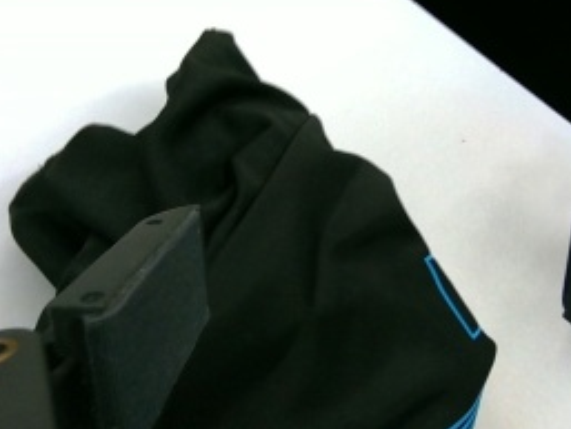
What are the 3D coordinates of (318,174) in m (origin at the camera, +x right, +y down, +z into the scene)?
(0.013, -0.015, 0.183)

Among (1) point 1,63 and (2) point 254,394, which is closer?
(2) point 254,394

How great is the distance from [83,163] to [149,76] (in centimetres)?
14.3

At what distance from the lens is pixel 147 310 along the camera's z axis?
66mm

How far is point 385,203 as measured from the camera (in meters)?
0.196

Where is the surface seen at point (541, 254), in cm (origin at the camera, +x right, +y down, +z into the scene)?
(18.2, 2.9, 32.5)

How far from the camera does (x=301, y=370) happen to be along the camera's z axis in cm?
14.8

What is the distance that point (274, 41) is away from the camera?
386mm

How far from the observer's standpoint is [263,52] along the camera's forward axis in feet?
1.217

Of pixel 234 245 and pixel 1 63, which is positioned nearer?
pixel 234 245

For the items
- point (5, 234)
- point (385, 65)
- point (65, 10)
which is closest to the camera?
point (5, 234)

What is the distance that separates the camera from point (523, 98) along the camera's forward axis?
1.500 feet

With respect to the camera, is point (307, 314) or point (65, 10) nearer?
point (307, 314)

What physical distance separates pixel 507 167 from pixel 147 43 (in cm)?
28.9

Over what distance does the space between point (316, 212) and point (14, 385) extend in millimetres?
130

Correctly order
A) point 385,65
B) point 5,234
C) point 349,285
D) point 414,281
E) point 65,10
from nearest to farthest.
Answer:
point 349,285, point 414,281, point 5,234, point 65,10, point 385,65

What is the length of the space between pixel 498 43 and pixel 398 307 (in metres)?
0.928

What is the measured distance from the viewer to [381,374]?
16.2cm

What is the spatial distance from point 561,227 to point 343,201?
0.250 metres

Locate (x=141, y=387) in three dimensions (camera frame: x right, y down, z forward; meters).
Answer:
(-0.018, 0.022, 0.064)

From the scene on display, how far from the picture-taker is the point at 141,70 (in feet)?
1.041

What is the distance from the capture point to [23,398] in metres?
0.049

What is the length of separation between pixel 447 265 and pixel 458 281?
12mm
